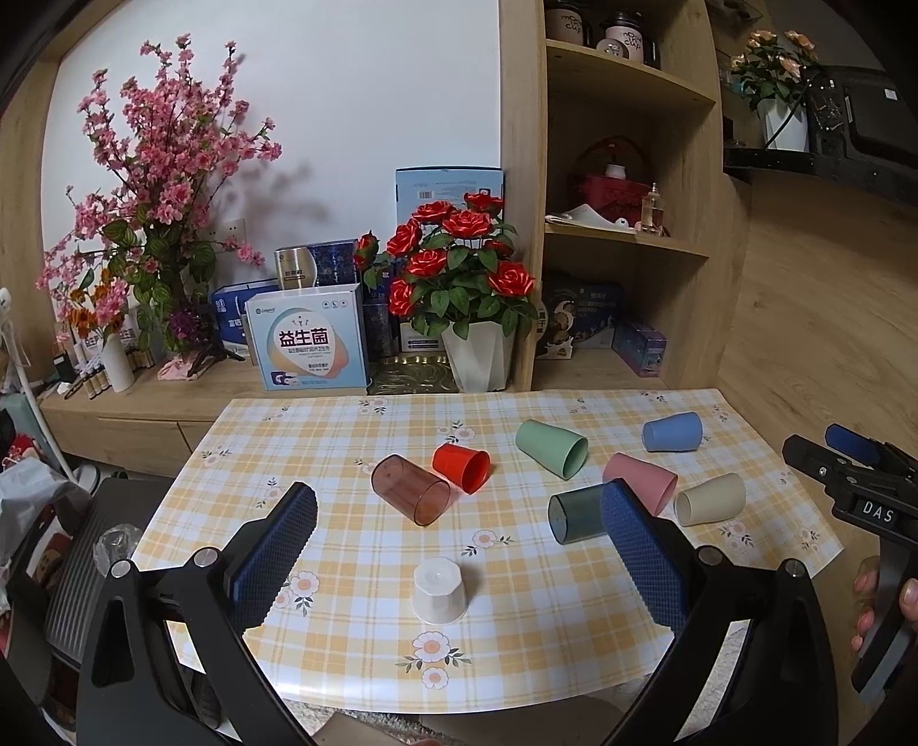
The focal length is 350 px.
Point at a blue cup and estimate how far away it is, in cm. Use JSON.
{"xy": [673, 431], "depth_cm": 54.2}
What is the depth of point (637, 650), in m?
0.269
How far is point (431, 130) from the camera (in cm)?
77.8
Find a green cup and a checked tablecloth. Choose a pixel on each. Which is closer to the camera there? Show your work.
Green cup: at (550, 448), depth ≈ 51.6 cm
Checked tablecloth: at (356, 648), depth ≈ 28.8 cm
Depths: 28.8 < 51.6
Closer: checked tablecloth
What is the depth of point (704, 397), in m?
0.736
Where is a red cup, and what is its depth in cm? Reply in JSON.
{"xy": [462, 468], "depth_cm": 47.8}
